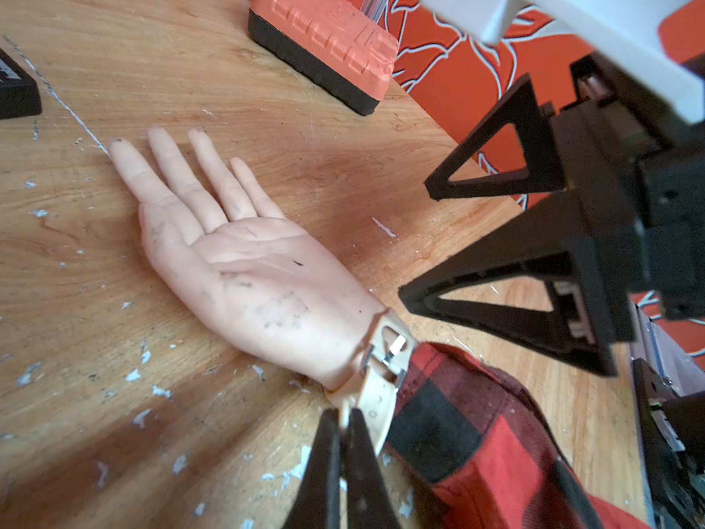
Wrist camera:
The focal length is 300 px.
1. does point (347, 337) sit closer to the lens than point (47, 124) does
True or false?
True
2. Check whether point (59, 74) lies at a greater depth than point (489, 256). True or false?
True
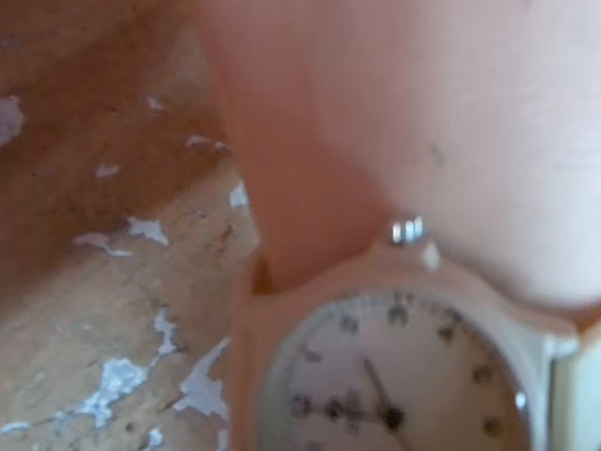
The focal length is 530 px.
3. does point (171, 347) sit closer to the lens than point (321, 401) does
True or false?
False
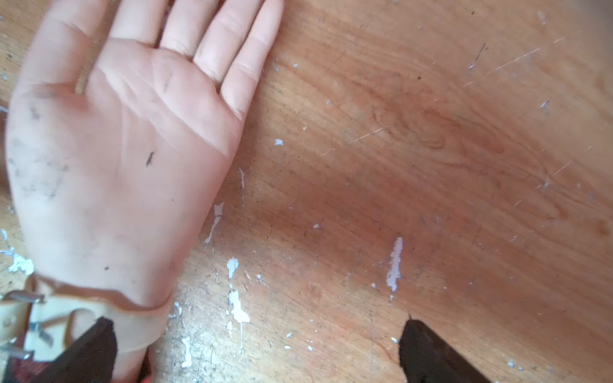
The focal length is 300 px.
4. does the bench @ (442, 117) sit closer to the lens than point (198, 226) does
True or false?
False
